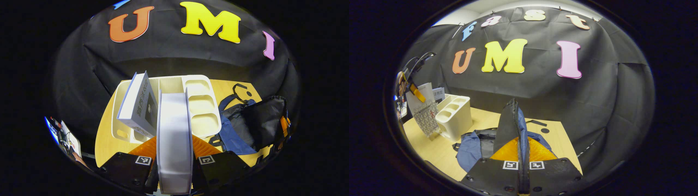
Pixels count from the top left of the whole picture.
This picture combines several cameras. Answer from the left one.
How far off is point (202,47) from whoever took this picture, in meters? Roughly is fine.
approx. 0.38 meters
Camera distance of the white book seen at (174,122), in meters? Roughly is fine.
approx. 0.12 meters
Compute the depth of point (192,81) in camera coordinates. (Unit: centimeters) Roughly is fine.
approx. 29 centimeters
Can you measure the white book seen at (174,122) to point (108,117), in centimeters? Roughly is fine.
approx. 45 centimeters
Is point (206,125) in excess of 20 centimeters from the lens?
yes
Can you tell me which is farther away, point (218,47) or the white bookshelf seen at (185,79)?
point (218,47)
